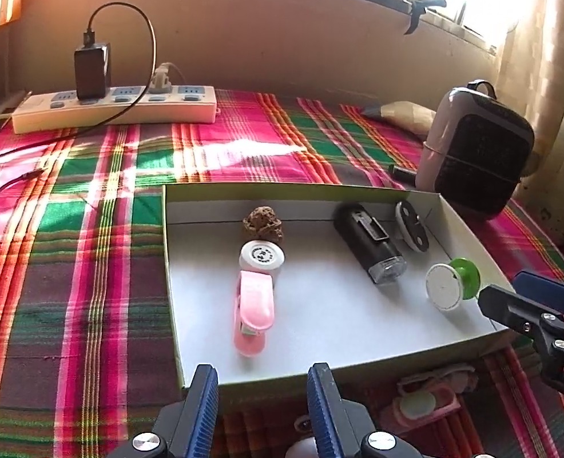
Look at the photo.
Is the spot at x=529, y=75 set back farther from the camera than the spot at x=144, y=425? yes
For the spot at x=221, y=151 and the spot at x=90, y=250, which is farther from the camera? the spot at x=221, y=151
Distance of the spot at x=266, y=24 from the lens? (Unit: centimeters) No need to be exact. 52 centimeters
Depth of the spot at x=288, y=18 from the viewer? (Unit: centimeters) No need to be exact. 52 centimeters
